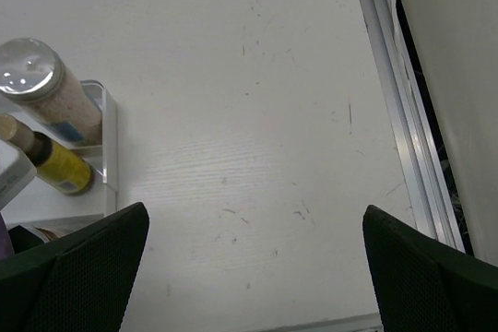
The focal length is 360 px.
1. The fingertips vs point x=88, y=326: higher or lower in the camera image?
higher
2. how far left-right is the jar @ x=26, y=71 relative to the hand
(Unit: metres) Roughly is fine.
left by 0.20 metres
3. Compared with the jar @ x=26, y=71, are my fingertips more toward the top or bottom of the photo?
bottom
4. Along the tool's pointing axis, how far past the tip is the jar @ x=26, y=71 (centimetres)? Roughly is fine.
18 centimetres
